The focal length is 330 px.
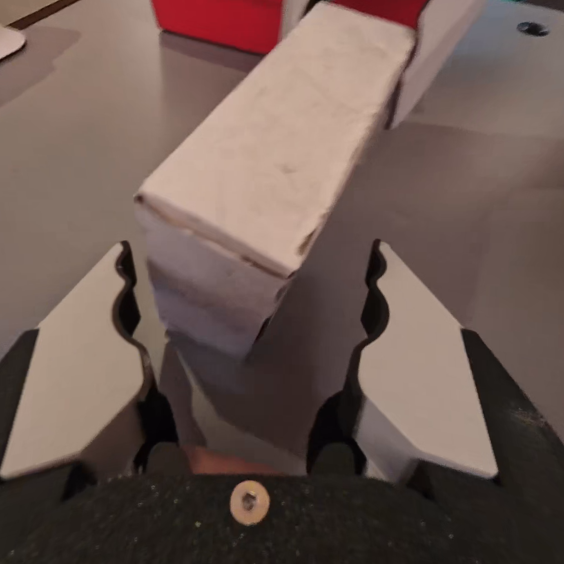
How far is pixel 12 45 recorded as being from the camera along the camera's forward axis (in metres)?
0.312

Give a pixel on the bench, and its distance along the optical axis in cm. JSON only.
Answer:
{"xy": [33, 179], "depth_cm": 23.2}

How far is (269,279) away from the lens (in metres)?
0.099

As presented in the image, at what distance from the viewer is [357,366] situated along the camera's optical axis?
0.080m

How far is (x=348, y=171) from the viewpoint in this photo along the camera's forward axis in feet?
0.382

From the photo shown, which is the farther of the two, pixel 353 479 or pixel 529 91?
pixel 529 91

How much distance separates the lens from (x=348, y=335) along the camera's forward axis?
0.196 meters

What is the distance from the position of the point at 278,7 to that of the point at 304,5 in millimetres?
178

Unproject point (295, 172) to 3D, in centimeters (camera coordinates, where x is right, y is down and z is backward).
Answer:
(0.4, -3.6, -10.7)

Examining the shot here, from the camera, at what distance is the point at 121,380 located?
0.071 m

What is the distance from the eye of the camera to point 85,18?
35.9 cm

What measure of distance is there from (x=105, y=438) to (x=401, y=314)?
0.079 metres

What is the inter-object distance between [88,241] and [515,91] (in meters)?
0.421

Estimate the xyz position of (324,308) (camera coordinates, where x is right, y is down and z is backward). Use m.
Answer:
(0.025, 0.016, -0.203)

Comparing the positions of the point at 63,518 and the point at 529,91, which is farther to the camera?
the point at 529,91

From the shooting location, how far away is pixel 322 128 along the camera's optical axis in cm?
11.9

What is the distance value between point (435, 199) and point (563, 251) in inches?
3.54
